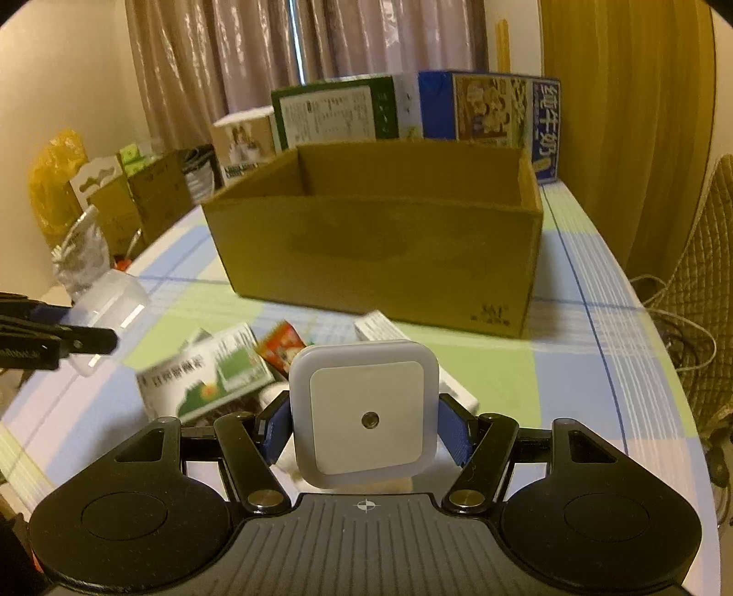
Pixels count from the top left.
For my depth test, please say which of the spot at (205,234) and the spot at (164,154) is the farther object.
the spot at (164,154)
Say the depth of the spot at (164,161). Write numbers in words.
one thousand one hundred sixty-nine millimetres
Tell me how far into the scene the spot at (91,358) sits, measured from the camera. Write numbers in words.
one hundred eighty-four millimetres
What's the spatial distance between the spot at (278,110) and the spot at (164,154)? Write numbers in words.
one thousand one hundred eighteen millimetres
